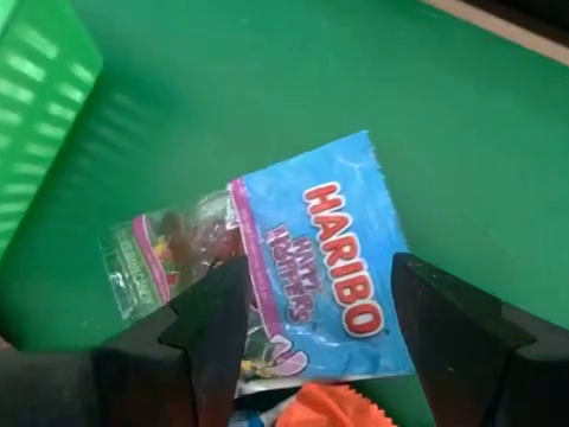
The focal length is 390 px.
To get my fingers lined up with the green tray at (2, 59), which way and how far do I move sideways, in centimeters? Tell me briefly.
7.4 cm left, more or less.
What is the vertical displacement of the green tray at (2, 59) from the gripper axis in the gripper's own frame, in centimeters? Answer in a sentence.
Nudge it 5.8 cm up.
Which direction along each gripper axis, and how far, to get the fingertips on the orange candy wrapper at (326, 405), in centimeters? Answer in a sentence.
It's 0.3 cm right, 3.7 cm down and 1.0 cm back.
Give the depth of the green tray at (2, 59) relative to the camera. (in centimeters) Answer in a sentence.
The camera is 8.7 cm from the green tray at (2, 59).
